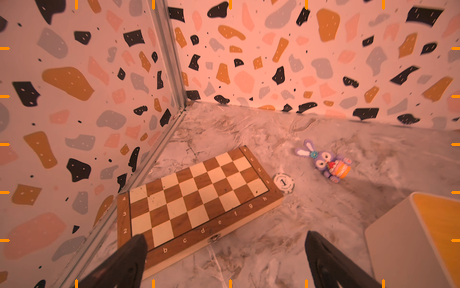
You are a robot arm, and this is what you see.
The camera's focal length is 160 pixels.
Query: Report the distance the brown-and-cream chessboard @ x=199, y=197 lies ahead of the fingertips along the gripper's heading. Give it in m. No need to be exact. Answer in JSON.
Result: {"result_m": 0.14}
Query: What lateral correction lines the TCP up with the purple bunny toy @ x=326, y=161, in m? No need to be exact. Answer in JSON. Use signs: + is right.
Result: {"right_m": 0.19}
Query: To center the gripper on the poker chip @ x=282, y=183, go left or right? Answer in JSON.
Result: {"result": "right"}
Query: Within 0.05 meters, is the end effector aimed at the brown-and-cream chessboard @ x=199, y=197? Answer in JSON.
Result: {"result": false}
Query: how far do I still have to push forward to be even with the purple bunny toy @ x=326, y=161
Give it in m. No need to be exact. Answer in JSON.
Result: {"result_m": 0.20}
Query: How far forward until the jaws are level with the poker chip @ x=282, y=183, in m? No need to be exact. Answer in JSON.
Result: {"result_m": 0.18}
